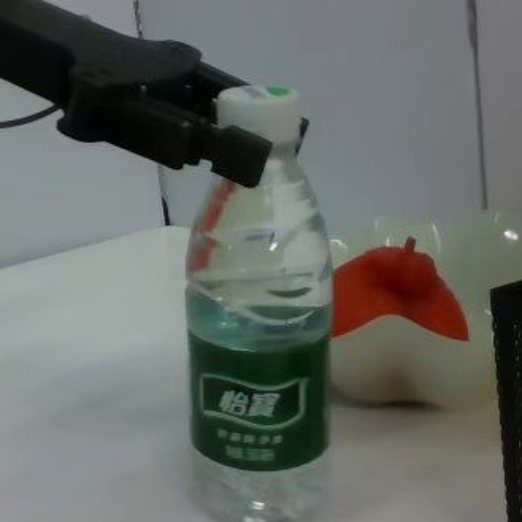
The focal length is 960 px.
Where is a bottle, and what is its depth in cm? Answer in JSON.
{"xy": [257, 264], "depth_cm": 36.0}
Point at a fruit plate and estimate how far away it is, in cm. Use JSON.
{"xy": [389, 362], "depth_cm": 45.7}
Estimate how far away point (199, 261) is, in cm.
37.3
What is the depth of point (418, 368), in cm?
45.5
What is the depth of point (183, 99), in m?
0.38
